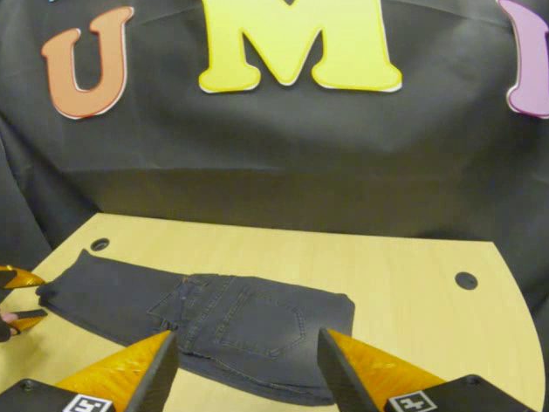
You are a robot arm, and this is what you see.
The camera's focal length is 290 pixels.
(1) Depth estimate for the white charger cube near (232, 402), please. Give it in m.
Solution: I don't see the white charger cube anywhere in the frame.
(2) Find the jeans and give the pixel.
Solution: (209, 325)
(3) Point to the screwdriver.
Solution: I don't see any screwdriver in this image.
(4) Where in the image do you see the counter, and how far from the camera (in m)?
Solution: (428, 311), 0.420 meters
